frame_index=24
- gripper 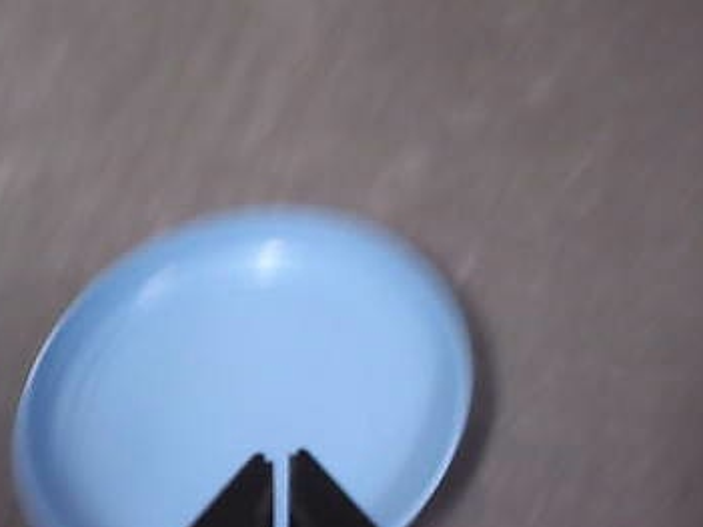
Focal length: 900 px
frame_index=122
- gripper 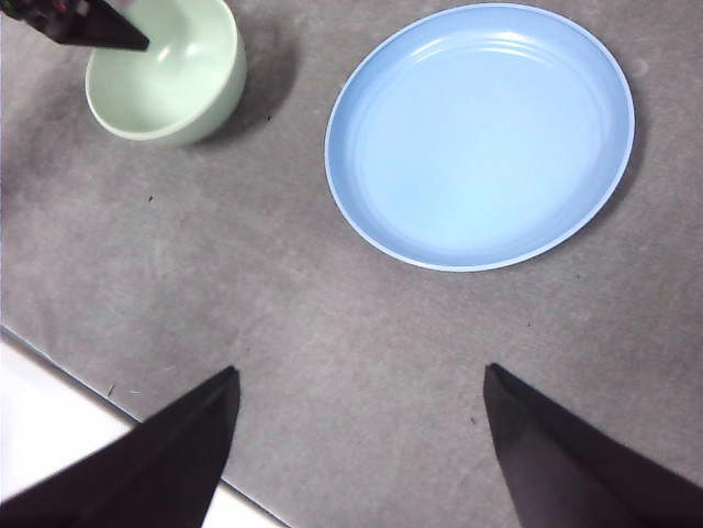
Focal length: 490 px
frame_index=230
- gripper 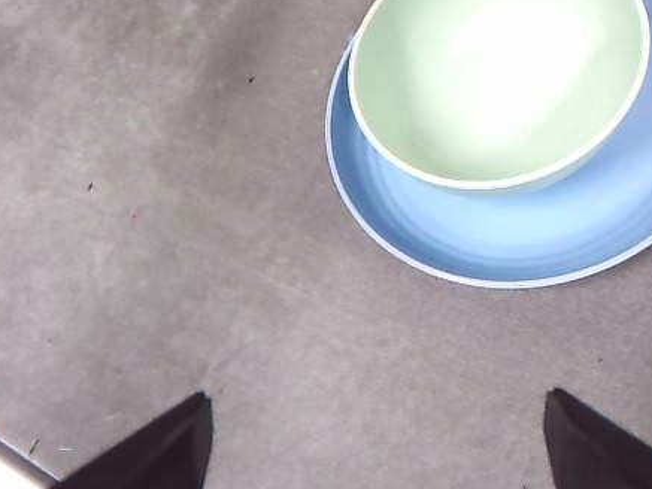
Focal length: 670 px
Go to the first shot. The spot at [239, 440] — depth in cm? 40.0
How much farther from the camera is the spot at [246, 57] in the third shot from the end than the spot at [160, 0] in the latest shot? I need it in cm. 10.4
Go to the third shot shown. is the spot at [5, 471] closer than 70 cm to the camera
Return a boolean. True
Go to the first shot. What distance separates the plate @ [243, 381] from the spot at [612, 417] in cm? 16.2
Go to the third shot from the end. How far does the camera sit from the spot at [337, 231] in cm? 44.6
